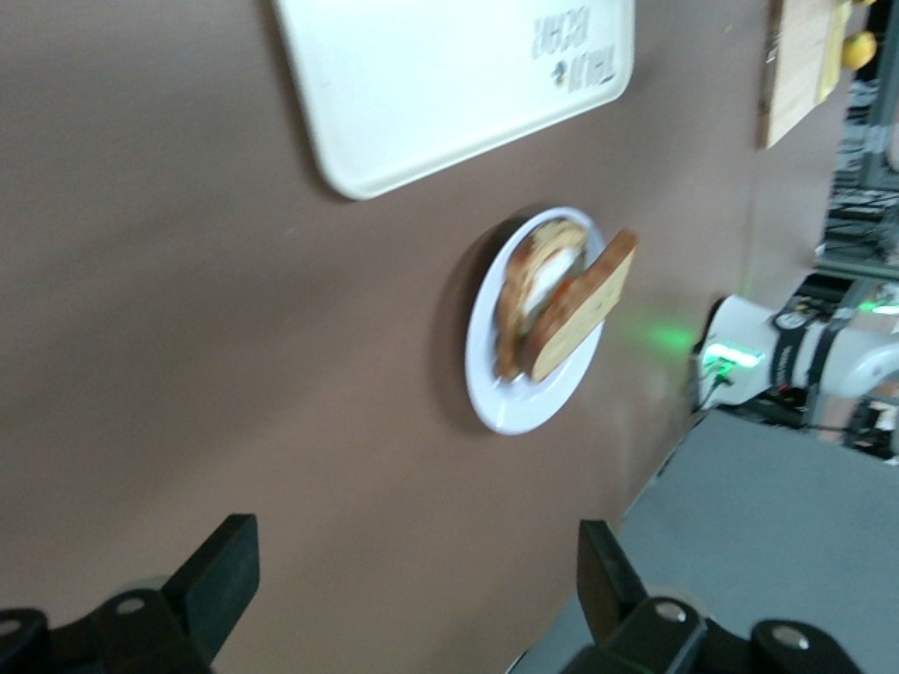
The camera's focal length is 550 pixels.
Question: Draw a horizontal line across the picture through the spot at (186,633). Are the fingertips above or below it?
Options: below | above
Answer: above

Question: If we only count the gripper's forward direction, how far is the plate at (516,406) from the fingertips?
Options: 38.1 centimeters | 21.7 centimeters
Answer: 38.1 centimeters

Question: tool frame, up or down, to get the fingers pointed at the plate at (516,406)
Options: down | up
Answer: down

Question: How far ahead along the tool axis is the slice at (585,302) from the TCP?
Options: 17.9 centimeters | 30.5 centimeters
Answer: 30.5 centimeters

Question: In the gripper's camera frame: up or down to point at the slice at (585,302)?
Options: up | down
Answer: up

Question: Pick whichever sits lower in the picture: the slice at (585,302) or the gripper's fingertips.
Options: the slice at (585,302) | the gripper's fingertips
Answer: the gripper's fingertips

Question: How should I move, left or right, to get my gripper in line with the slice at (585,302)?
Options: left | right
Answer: right

